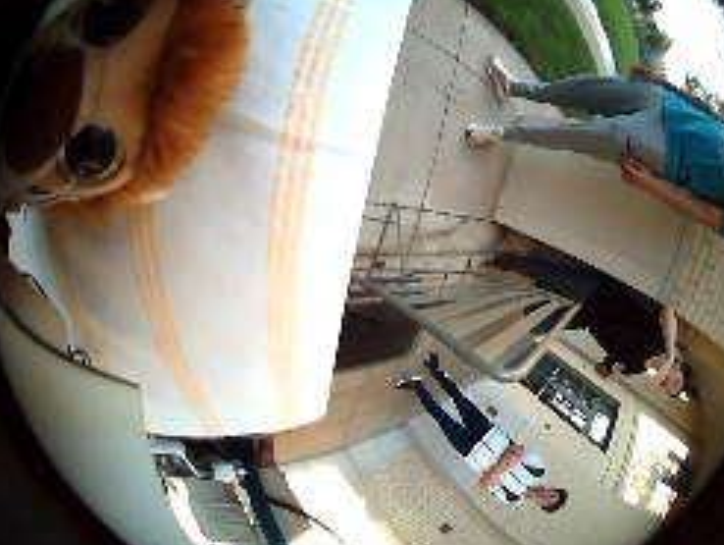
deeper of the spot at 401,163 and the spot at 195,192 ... the spot at 401,163
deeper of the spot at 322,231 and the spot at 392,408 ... the spot at 392,408
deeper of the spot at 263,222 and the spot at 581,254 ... the spot at 581,254
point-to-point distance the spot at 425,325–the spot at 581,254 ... 125.3 centimeters
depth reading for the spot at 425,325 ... 23.3 centimeters
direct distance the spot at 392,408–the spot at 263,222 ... 264.5 centimeters
